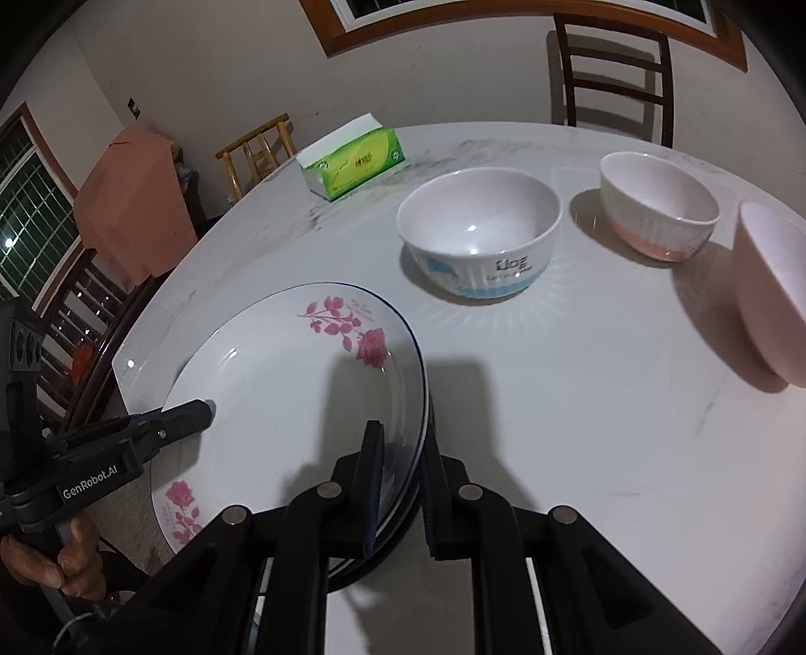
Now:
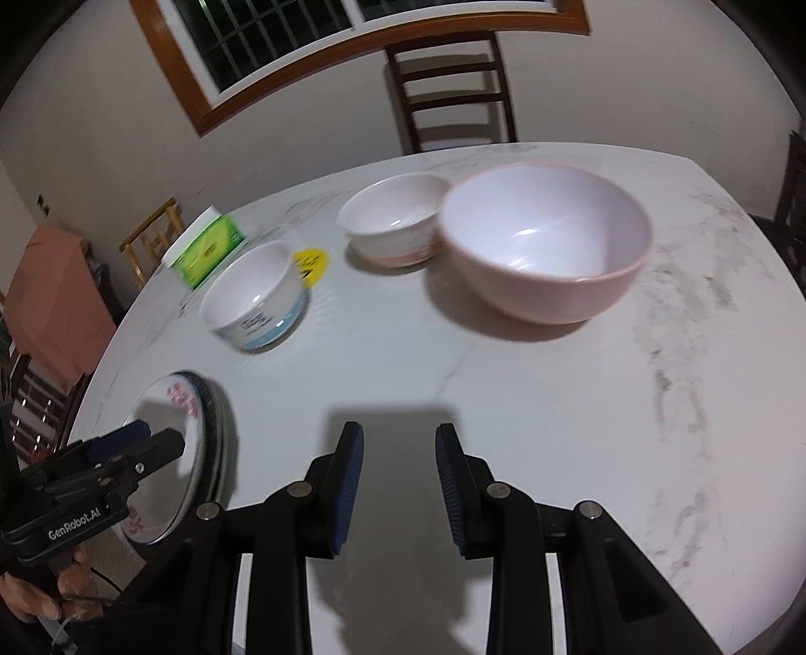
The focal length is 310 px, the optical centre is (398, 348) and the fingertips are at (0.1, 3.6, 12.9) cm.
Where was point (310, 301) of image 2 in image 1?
[550, 259]
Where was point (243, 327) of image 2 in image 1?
[492, 268]
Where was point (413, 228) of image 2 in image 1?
[697, 228]
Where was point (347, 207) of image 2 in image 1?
[604, 167]
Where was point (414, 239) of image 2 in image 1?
[691, 238]
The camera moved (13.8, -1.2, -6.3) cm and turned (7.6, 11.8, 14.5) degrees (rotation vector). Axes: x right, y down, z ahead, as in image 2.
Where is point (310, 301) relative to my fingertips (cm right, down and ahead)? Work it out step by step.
In image 1: (550, 259)
Lens distortion: too large to triangulate
Depth by eye ≈ 31.4 cm
Right of the camera ≈ -9.2 cm
Down from the camera ≈ -5.0 cm
Offset = (right, down, depth) - fingertips = (-9.2, -5.0, 31.4) - (0.1, 3.6, 12.9) = (-9.3, -8.6, 18.5) cm
Would the fingertips close on that exact spot? no
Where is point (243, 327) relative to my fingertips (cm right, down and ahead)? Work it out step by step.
In image 1: (492, 268)
Lens distortion: too large to triangulate
Depth by eye ≈ 23.9 cm
Right of the camera ≈ -13.1 cm
Down from the camera ≈ -1.8 cm
Offset = (right, down, depth) - fingertips = (-13.1, -1.8, 23.9) - (0.1, 3.6, 12.9) = (-13.2, -5.4, 11.0) cm
Would the fingertips close on that exact spot? no
